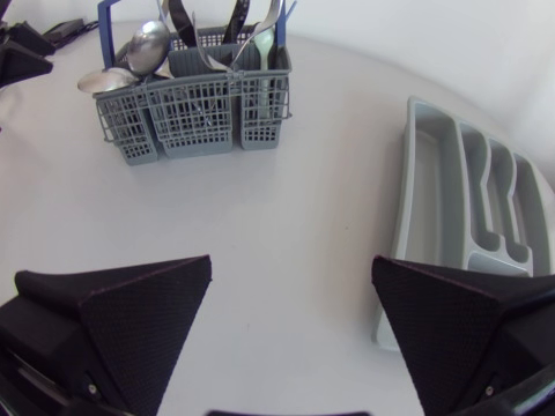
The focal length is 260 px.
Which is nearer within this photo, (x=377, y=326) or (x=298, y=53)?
(x=377, y=326)

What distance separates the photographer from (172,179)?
0.30 metres

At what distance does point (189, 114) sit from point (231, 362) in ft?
0.83

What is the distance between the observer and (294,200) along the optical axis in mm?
302

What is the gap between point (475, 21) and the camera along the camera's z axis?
1.115 feet

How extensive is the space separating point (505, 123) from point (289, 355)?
2.505 feet

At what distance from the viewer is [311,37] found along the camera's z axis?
21.75 inches

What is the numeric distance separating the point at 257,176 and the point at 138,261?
0.561ft

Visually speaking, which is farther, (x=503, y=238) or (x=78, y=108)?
(x=78, y=108)

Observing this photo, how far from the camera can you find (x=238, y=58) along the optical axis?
0.862ft

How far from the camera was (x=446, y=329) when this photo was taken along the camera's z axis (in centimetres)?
5.2

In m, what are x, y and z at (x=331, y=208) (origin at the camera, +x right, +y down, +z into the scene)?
(0.062, 0.001, 0.299)

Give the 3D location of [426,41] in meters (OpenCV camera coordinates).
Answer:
(0.337, -0.383, 0.443)

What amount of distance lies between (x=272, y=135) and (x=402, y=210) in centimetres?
18.0

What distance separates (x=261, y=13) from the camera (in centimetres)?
53.4

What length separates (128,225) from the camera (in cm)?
26.9

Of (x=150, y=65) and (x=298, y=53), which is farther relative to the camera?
(x=298, y=53)
